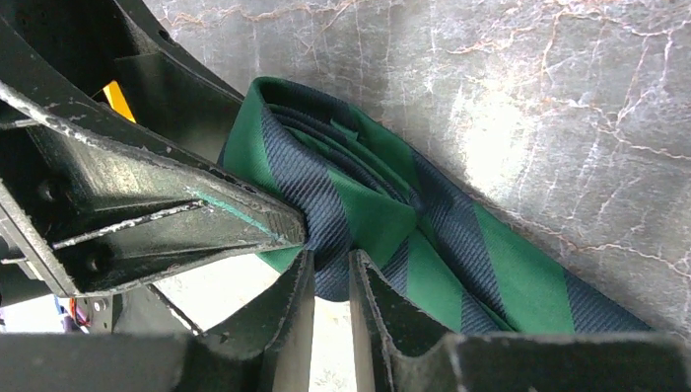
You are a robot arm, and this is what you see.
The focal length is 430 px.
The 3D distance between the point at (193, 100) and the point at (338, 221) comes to 8.5 cm.
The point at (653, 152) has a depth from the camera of 12.3 cm.
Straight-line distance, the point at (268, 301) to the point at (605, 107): 11.2 cm.
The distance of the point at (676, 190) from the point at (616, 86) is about 3.4 cm.
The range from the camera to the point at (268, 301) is 9.6 cm.
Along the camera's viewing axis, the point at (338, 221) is 14.3 cm out.
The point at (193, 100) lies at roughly 17.7 cm from the camera.
